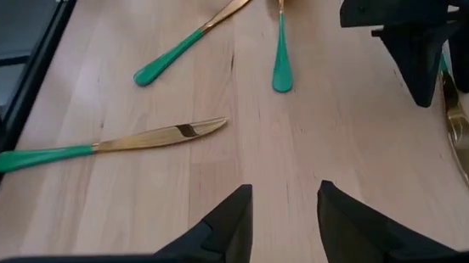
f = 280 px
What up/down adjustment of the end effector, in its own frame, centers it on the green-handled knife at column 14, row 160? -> Down 43 mm
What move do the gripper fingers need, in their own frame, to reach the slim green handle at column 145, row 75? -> Left 138 mm, up 29 mm, forward 219 mm
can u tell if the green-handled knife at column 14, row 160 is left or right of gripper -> Left
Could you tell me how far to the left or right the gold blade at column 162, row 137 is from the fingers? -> Left 104 mm
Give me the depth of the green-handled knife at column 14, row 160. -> Around 263 mm
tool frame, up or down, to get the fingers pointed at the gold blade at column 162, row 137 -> Down
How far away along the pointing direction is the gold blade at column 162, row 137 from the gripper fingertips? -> Around 157 mm
